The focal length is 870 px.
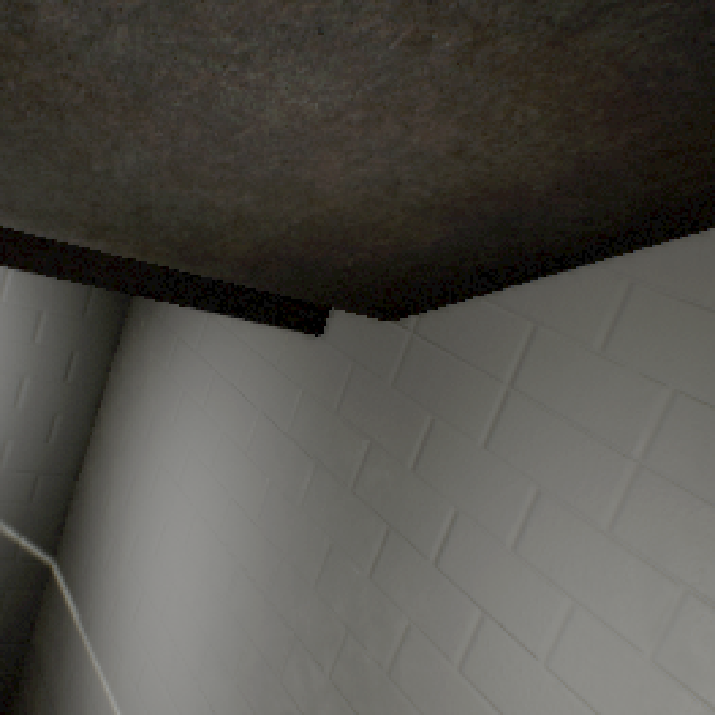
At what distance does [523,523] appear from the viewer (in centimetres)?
205

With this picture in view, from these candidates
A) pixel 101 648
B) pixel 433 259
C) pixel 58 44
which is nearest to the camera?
pixel 58 44

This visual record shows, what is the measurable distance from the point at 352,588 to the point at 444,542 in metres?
0.39

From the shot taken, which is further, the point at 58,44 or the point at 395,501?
the point at 395,501

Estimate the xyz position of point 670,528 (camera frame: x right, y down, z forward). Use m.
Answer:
(0.60, 0.34, 1.77)

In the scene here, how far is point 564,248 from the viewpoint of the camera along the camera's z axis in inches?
76.3

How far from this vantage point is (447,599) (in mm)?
2186

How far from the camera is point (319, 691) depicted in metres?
2.51

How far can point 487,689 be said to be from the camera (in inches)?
80.2

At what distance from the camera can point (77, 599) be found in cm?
404

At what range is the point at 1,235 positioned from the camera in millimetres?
2151

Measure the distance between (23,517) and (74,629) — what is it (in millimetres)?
625

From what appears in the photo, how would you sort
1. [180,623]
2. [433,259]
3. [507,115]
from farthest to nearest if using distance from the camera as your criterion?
[180,623]
[433,259]
[507,115]

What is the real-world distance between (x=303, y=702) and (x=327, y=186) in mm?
1637

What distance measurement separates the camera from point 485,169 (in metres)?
1.57

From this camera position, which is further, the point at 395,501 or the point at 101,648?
the point at 101,648

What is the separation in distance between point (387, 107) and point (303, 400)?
5.18 ft

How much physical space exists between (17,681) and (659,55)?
454 cm

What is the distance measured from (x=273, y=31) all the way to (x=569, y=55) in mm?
400

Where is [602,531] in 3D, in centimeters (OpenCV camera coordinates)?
(50, 37, 188)

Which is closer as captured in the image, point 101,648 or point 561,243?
point 561,243

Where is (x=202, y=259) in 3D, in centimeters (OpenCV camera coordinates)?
(-38, -23, 205)

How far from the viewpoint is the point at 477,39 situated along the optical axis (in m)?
1.18
